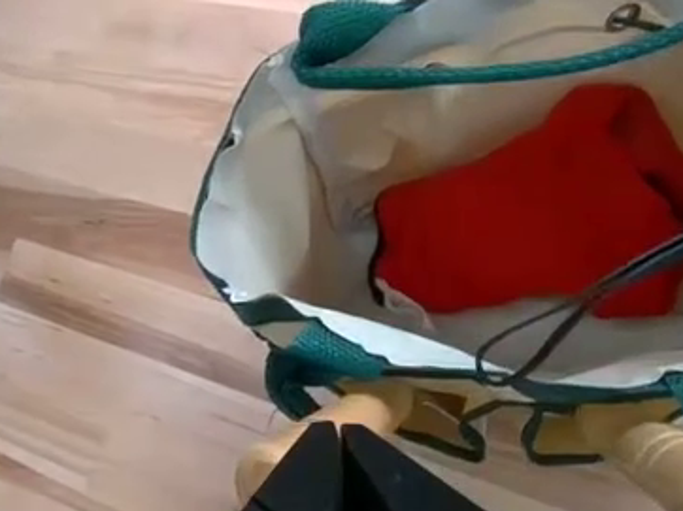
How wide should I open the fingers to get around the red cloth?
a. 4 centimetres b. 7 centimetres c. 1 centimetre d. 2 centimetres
b

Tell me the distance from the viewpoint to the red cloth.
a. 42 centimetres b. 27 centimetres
b

